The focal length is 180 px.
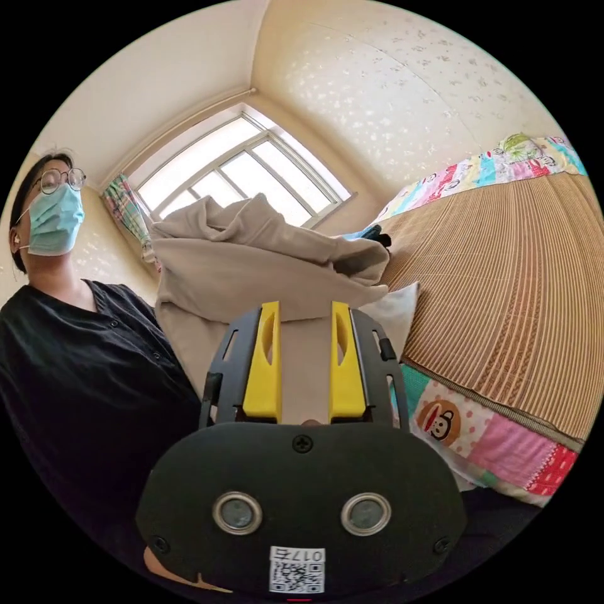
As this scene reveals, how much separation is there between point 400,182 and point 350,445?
7.458 ft

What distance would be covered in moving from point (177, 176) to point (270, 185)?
1.32 metres

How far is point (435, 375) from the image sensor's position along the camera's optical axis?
20.9 cm

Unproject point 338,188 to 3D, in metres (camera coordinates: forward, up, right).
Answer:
(1.872, 1.480, 0.466)

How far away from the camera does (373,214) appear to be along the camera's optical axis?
1868 millimetres

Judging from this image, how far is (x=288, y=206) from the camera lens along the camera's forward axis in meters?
1.96

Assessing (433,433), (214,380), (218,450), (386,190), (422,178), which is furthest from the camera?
(386,190)

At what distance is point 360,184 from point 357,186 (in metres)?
0.06

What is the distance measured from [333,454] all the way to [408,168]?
2.18 meters

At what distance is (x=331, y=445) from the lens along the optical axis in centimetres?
4.4

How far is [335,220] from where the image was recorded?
1.87m

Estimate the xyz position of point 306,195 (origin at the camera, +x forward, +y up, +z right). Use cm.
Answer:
(198.1, 142.8, 6.9)

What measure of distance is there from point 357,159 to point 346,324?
246.4 cm

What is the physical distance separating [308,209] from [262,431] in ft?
7.52

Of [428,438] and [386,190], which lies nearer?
[428,438]

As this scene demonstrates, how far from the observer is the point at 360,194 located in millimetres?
1838

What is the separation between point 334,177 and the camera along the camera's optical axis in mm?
1793

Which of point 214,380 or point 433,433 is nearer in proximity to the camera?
point 214,380

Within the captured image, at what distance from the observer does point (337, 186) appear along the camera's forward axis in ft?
6.11

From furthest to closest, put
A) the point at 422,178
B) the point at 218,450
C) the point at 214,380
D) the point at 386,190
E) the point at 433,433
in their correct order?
the point at 386,190 > the point at 422,178 > the point at 433,433 > the point at 214,380 > the point at 218,450

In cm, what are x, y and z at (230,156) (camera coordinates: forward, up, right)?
(170.0, 198.8, -92.8)

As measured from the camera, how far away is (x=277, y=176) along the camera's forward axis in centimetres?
187.9
